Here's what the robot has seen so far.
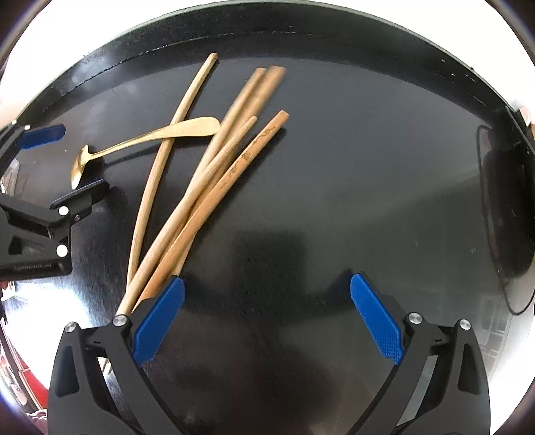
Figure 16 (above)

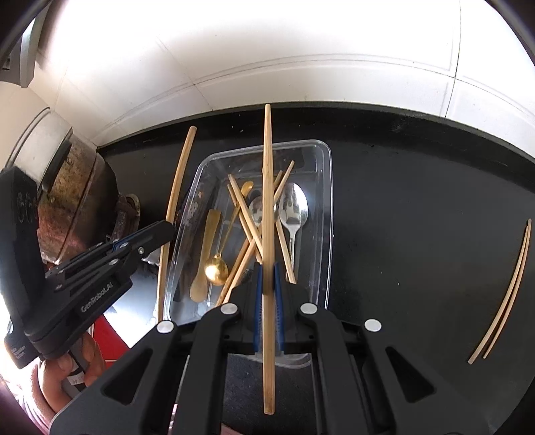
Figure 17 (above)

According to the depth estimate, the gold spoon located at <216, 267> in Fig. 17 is 0.274 m from the camera.
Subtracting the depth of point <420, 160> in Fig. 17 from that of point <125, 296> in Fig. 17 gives 0.107 m.
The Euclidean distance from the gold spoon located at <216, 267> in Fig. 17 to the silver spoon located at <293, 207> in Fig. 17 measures 0.132 m.
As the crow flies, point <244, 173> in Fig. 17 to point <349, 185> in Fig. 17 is 0.165 m.
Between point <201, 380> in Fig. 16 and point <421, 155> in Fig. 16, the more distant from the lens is point <421, 155> in Fig. 16.
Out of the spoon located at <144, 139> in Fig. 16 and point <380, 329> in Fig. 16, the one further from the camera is the spoon located at <144, 139> in Fig. 16.
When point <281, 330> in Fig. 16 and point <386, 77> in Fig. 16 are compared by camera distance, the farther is point <386, 77> in Fig. 16.
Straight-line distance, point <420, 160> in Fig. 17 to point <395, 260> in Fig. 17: 0.169 m.
